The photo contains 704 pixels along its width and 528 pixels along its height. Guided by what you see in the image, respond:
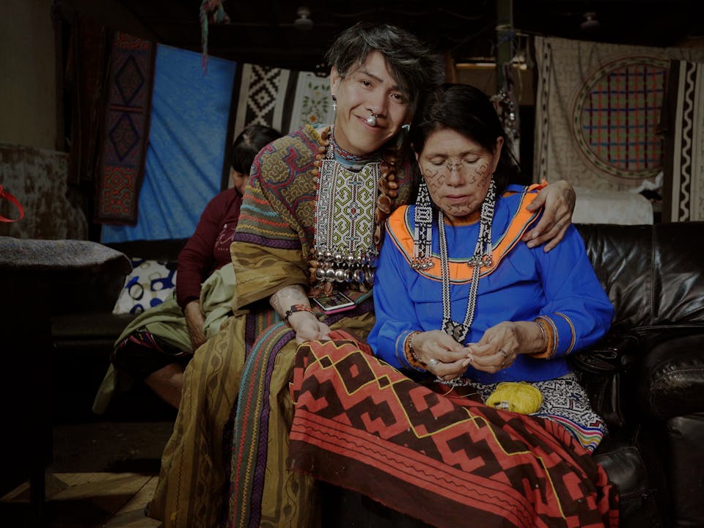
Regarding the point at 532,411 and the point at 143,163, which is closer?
the point at 532,411

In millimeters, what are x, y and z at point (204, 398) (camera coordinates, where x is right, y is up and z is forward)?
(-430, -396, 1885)

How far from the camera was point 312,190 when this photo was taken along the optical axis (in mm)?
2129

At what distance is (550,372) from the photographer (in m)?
1.82

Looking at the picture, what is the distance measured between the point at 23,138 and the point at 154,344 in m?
2.15

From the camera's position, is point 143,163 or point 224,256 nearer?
point 224,256

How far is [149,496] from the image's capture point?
275 centimetres

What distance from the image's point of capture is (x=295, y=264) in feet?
7.00

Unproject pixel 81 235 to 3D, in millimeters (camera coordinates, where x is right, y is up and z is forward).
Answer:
(-1939, 209, 4680)

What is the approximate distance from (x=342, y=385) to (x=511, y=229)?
71 centimetres

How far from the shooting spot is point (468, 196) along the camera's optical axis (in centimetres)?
188

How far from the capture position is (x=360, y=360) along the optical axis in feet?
5.44

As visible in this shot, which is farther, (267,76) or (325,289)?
(267,76)

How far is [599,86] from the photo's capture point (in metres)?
4.43

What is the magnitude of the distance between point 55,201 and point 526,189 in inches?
140

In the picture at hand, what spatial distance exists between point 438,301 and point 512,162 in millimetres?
605

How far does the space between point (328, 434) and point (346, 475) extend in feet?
0.37

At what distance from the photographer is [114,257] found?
229 cm

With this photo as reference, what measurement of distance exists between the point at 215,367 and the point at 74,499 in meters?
1.32

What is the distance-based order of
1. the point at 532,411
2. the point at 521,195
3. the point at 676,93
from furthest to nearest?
the point at 676,93, the point at 521,195, the point at 532,411

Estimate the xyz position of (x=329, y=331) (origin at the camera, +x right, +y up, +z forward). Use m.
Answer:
(-0.07, -0.20, 1.89)

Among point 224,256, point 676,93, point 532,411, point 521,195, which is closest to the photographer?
point 532,411

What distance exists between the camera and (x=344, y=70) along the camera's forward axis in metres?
2.05
